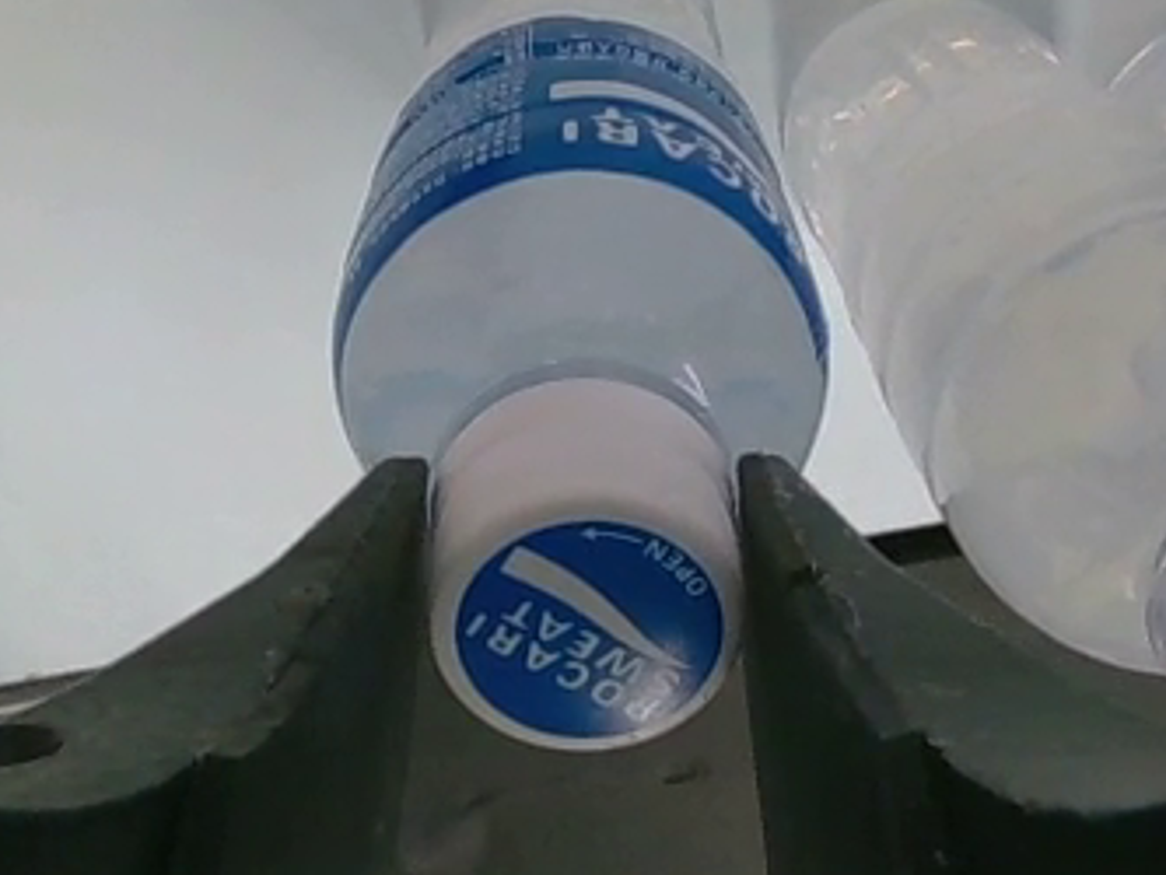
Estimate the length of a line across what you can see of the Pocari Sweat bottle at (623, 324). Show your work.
Actual size ≈ 5.8 cm
Opposite edges: (343, 418), (805, 264)
Size in pixels = √((805 − 343)² + (418 − 264)²) = 487 px
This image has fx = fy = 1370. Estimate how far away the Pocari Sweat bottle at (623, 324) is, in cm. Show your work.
Depth = focal length × actual size / size in pixels = 1370 × 5.8 / 487 = 16.3 cm
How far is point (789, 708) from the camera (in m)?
0.11
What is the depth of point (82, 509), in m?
0.36
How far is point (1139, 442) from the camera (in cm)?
15.8
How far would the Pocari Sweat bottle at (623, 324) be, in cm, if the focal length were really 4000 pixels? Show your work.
Depth = focal length × actual size / size in pixels = 4000 × 5.8 / 487 = 47.6 cm
